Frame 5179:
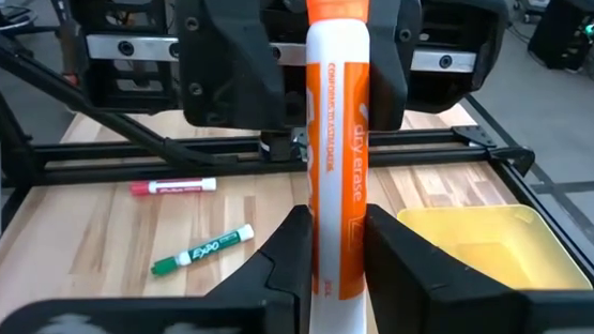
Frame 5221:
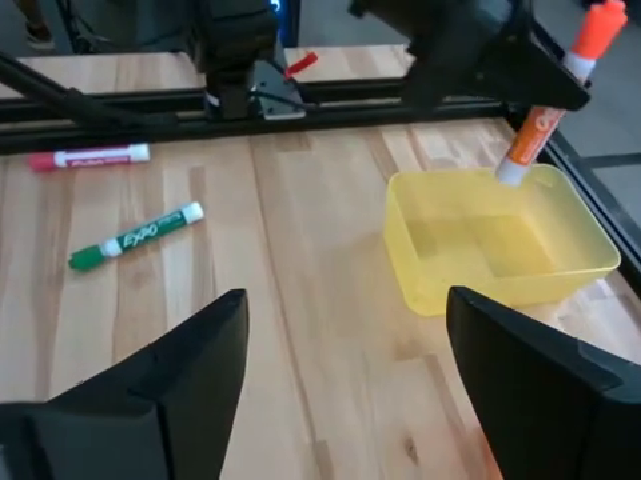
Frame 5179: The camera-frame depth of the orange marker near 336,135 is 9.3 cm.
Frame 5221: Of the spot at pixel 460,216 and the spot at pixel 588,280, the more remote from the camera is the spot at pixel 460,216.
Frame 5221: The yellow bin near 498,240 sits 45.8 cm from the camera.
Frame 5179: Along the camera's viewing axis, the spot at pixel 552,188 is 176.6 cm out.
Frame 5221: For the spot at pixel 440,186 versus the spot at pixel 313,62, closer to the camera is the spot at pixel 440,186.
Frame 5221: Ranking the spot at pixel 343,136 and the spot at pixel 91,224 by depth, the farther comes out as the spot at pixel 343,136.
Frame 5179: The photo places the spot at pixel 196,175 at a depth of 53.9 cm.
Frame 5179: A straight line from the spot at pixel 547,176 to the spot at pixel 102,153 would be 212.4 cm long.
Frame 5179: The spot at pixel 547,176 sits 184.6 cm from the camera.
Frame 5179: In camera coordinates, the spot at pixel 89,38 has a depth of 14.2 cm.
